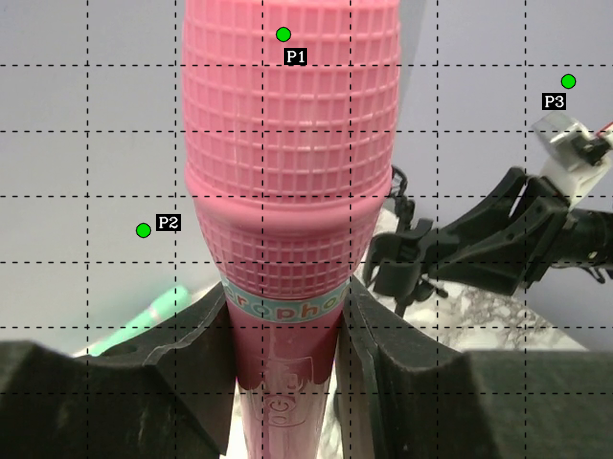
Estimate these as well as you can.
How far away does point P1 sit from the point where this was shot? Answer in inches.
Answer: 2.2
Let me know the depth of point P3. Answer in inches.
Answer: 21.7
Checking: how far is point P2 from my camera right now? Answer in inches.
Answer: 21.6
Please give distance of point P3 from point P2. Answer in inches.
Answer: 26.2
